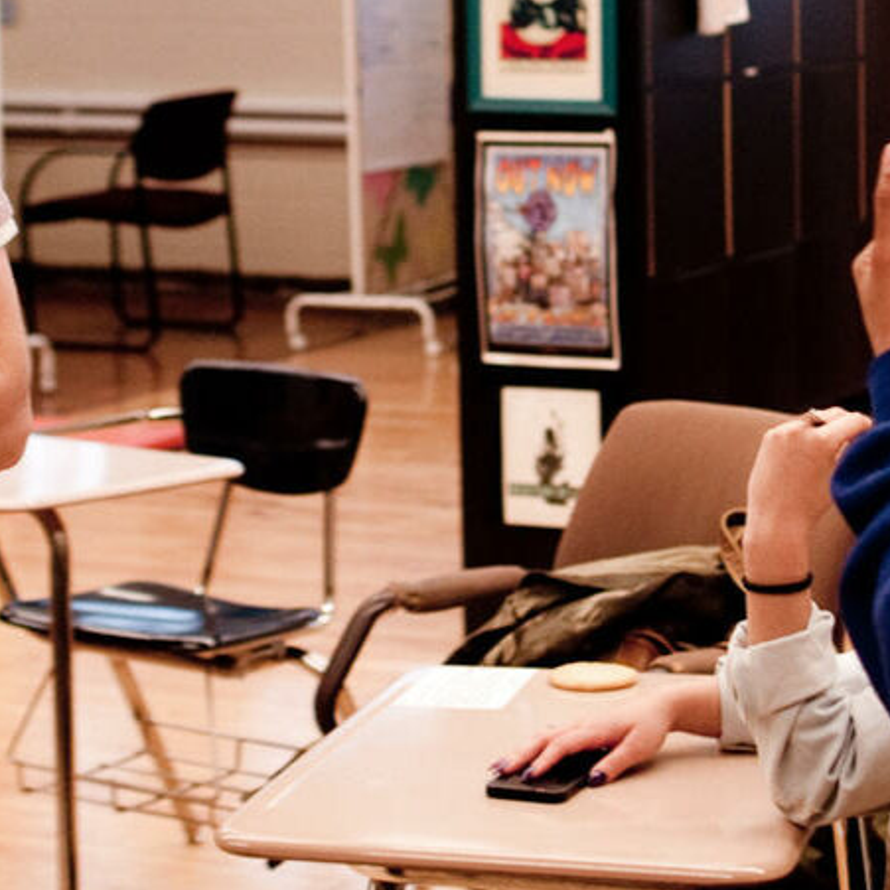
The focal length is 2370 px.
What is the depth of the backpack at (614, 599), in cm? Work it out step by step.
Edges: (453, 651), (743, 606)
Real span ≈ 35.2 cm
Span in pixels = √((743 − 453)² + (651 − 606)²) = 293 px
Distance = focal length × real span ÷ span in pixels = 2370 × 35.2 ÷ 293 = 284.7 cm
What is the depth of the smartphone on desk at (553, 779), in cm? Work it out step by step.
Edges: (485, 785), (607, 754)
Real span ≈ 11.5 cm
Span in pixels = √((607 − 485)² + (785 − 754)²) = 126 px
Distance = focal length × real span ÷ span in pixels = 2370 × 11.5 ÷ 126 = 216.3 cm
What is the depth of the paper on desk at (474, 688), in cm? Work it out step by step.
Edges: (402, 686), (522, 690)
Real span ≈ 12.6 cm
Span in pixels = √((522 − 402)² + (690 − 686)²) = 120 px
Distance = focal length × real span ÷ span in pixels = 2370 × 12.6 ÷ 120 = 248.8 cm
